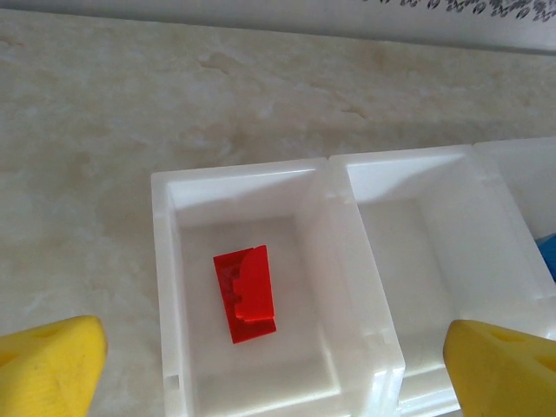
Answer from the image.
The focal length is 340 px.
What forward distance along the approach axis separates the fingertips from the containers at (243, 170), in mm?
149

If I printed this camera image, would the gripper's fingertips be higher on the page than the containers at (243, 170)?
no

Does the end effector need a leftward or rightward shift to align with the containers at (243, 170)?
left

